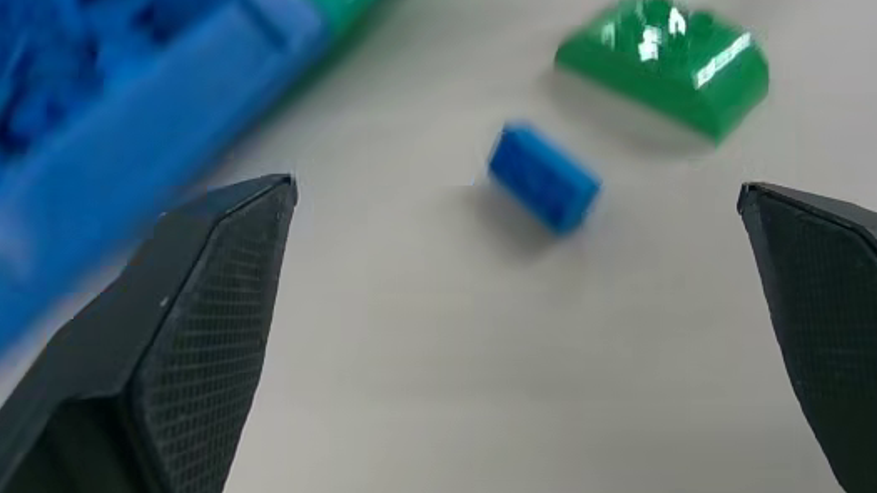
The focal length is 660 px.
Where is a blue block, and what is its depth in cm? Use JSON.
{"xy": [543, 176], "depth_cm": 17.4}
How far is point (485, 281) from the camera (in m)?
0.17
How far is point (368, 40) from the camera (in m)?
0.24
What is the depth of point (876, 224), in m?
0.07
